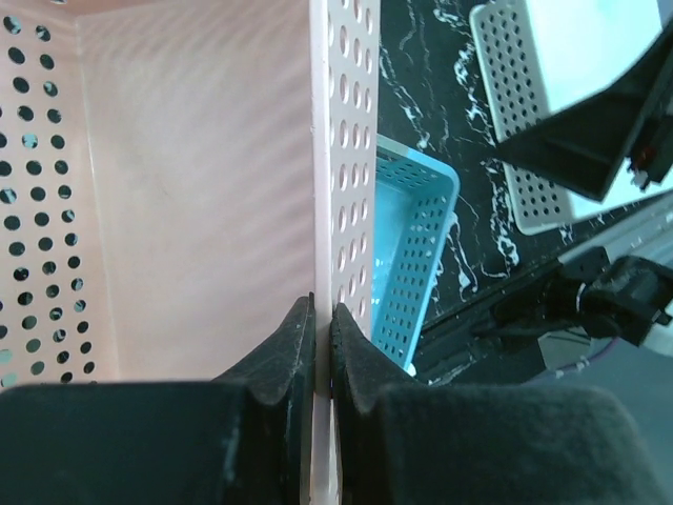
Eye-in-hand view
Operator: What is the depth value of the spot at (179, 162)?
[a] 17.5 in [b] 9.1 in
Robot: b
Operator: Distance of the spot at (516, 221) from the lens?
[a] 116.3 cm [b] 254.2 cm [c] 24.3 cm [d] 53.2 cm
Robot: d
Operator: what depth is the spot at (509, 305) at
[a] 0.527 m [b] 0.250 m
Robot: a
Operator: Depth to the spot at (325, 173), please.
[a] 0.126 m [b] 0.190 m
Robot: a
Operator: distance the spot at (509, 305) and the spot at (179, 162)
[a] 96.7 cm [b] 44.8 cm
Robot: b
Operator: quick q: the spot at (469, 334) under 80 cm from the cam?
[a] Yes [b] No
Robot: a
